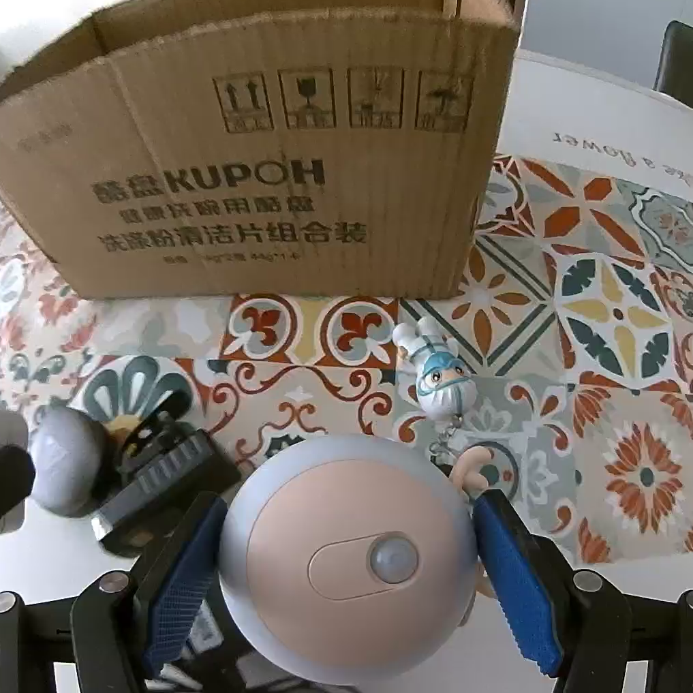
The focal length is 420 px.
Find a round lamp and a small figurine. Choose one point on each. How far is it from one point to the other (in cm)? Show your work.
Round lamp: at (348, 555), depth ≈ 9.3 cm
Small figurine: at (439, 373), depth ≈ 17.6 cm
Offset across the image ≈ 5.9 cm
Depth offset = 17.6 − 9.3 = 8.3 cm
Total distance = √(offset across the image² + depth offset²) = √(5.9² + 8.3²) = 10.2 cm
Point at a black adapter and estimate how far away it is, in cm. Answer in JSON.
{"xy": [170, 482], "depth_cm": 15.8}
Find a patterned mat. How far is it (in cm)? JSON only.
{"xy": [651, 410], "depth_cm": 18.9}
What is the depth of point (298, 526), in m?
0.096
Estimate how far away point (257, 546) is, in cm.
9.5
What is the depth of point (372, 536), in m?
0.095
